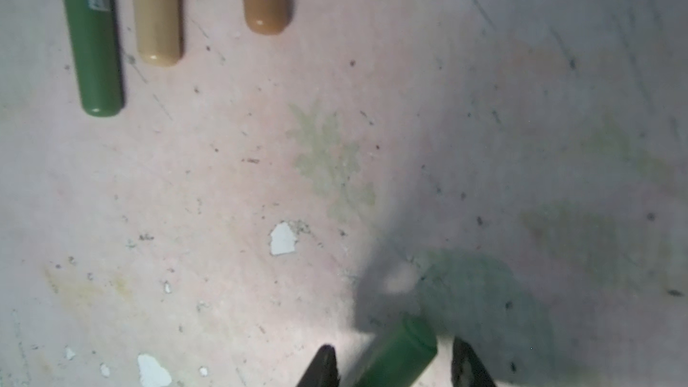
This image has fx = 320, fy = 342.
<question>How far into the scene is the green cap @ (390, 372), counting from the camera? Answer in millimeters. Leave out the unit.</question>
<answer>87</answer>
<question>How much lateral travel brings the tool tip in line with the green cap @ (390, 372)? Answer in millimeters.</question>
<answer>1 right</answer>
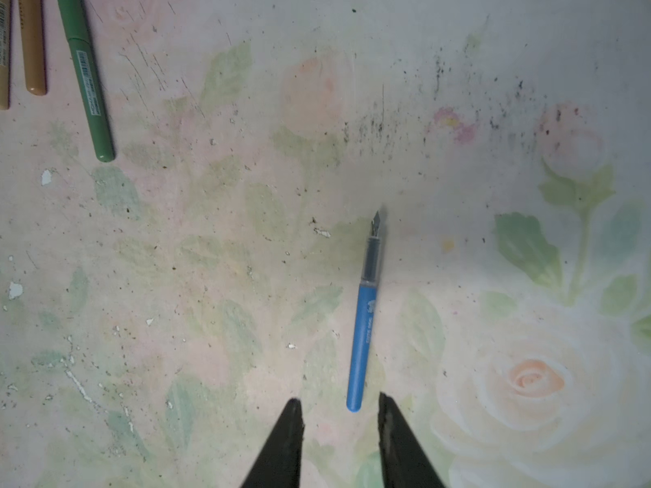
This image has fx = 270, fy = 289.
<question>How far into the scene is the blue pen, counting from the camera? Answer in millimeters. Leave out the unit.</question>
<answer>180</answer>
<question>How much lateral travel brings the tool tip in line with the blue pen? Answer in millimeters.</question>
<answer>20 right</answer>
